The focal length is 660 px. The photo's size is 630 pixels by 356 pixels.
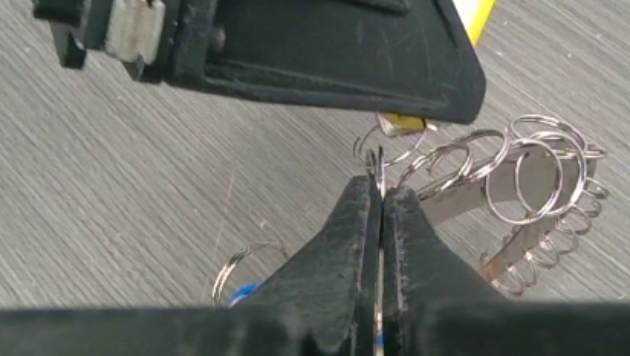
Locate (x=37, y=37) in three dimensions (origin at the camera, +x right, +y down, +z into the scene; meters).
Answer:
(-0.152, -0.079, 0.382)

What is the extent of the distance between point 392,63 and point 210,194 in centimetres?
20.0

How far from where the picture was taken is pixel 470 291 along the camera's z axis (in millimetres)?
84

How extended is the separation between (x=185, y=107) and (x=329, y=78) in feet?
0.750

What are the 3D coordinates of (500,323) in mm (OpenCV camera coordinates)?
(10, 7, 34)

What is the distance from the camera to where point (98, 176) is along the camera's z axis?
337 mm

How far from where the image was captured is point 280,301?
82 millimetres

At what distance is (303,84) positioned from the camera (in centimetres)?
13.6

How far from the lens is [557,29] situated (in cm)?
38.3

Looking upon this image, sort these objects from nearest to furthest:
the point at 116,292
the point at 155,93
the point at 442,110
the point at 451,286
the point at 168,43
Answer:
the point at 451,286
the point at 168,43
the point at 442,110
the point at 116,292
the point at 155,93

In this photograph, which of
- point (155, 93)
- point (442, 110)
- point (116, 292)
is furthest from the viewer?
point (155, 93)

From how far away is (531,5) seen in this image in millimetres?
393

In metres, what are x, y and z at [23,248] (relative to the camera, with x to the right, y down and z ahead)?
(-0.130, 0.031, 0.320)

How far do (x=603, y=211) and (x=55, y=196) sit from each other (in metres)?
0.268

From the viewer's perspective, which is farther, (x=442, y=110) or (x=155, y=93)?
(x=155, y=93)

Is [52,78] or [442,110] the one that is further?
[52,78]

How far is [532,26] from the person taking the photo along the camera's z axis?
384 mm

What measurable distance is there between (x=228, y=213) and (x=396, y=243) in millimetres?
228

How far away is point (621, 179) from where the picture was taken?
0.330 m

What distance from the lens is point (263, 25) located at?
0.425 ft

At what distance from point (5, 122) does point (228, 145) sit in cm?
11.4

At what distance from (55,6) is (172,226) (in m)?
0.236

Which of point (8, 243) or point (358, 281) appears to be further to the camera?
point (8, 243)
